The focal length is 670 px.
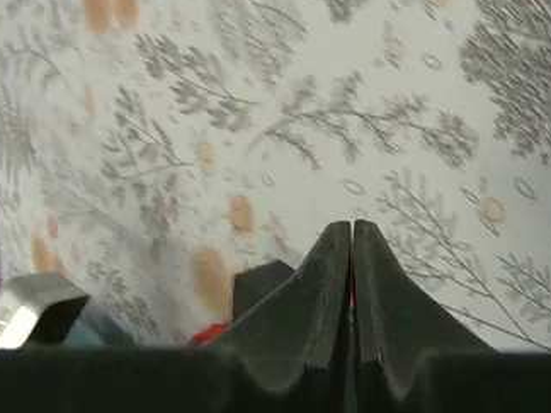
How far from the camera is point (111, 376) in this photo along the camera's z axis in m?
0.04

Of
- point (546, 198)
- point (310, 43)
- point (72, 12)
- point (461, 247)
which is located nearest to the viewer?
point (546, 198)

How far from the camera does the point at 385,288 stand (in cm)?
10.2

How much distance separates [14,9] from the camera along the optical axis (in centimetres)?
52.1

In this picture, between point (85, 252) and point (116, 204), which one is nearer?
point (116, 204)

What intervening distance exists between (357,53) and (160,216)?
19.3 centimetres

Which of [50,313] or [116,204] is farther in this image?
[116,204]

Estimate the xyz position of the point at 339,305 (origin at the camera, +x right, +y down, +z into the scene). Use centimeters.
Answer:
(0.9, 1.4, 9.7)

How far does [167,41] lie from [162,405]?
33.0 centimetres

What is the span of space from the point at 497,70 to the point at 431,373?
17.7 centimetres

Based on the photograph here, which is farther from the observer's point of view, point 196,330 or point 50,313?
point 196,330

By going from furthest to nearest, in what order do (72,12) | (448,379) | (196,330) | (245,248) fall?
(72,12), (196,330), (245,248), (448,379)

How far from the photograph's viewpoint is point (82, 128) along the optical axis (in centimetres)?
46.2

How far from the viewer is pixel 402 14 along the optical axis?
0.714 ft

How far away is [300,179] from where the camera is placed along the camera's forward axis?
282 millimetres

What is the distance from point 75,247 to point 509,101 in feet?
1.31

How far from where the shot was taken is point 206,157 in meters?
0.34

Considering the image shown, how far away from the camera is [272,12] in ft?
0.90

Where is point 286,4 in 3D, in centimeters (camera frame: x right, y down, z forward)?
(0.4, -8.1, 26.5)

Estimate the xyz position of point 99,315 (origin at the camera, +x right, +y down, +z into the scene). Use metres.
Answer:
(-0.124, 0.077, 0.505)

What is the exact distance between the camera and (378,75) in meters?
0.23

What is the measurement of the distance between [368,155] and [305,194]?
4.4 cm

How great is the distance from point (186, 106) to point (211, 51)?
0.04m
